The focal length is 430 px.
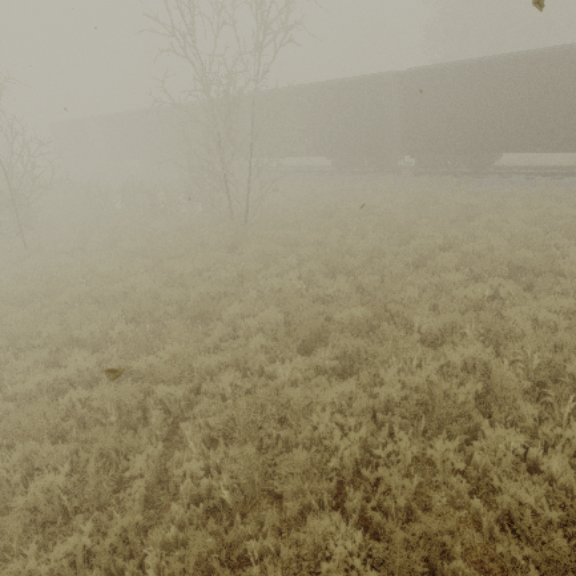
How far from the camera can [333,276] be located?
37.0ft

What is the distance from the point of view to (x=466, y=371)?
21.5ft

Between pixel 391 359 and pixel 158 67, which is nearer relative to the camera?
pixel 391 359

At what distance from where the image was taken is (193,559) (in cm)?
418

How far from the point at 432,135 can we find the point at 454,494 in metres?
16.7

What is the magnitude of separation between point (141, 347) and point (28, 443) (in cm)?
211

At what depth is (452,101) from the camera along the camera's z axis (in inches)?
664

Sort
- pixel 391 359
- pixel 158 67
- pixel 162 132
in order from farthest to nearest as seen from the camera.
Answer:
pixel 158 67, pixel 162 132, pixel 391 359

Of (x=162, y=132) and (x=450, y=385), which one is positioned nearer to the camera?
(x=450, y=385)

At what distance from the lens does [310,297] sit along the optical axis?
9647 millimetres

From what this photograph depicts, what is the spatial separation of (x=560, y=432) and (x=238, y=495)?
378 cm

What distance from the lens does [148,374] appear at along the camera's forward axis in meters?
7.28

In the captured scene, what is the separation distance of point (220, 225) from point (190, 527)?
505 inches

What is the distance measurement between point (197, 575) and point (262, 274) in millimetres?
7671

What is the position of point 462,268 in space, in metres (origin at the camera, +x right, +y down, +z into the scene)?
(4.20, -0.50, 9.89)

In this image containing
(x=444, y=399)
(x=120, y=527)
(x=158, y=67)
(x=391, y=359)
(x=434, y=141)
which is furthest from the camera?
(x=158, y=67)

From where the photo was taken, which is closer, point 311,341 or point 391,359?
point 391,359

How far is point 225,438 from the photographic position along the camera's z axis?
645 cm

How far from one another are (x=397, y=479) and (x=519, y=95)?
16240 mm

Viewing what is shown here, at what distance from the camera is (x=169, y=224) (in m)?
17.7

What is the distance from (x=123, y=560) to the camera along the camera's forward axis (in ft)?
16.1

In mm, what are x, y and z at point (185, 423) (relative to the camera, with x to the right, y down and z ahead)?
(-1435, 1904, 6531)

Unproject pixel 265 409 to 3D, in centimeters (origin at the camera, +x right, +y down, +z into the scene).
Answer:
(-27, 158, 595)
